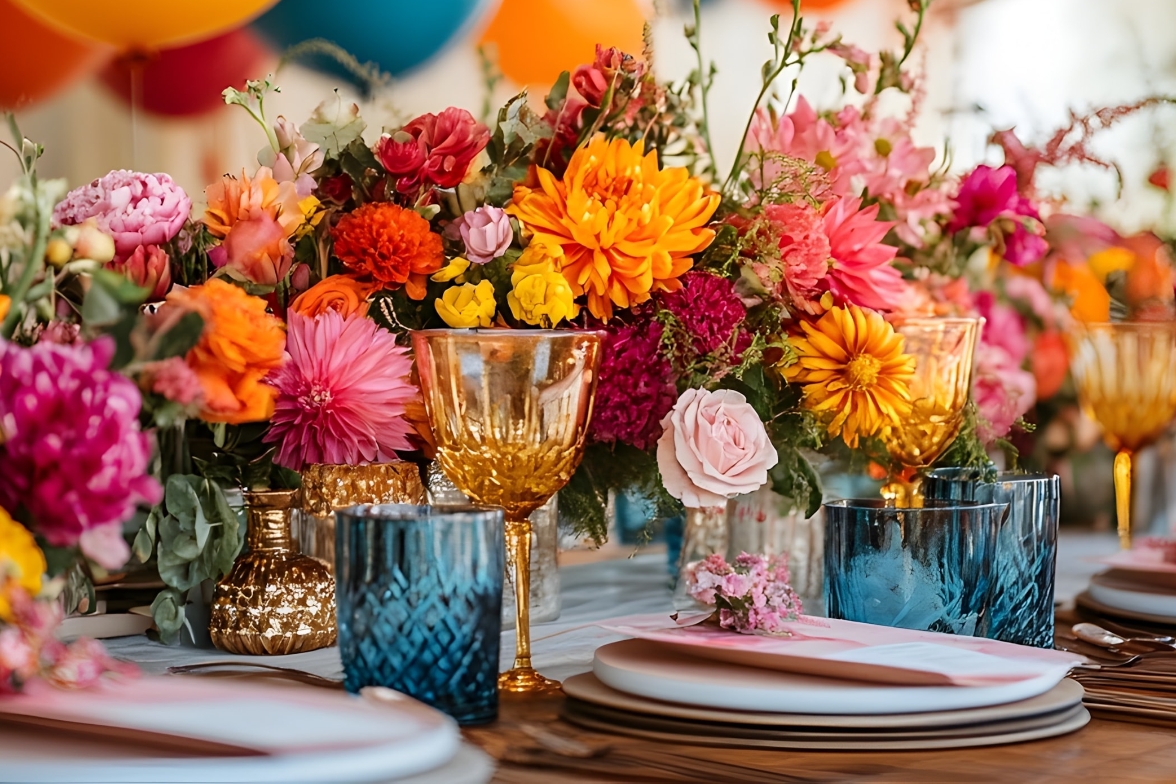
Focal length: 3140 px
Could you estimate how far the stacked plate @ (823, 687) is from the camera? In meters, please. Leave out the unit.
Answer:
1.58
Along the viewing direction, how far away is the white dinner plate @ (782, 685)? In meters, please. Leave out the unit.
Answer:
1.59
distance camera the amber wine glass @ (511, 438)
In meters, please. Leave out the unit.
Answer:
1.67
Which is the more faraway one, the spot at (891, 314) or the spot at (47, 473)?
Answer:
spot at (891, 314)
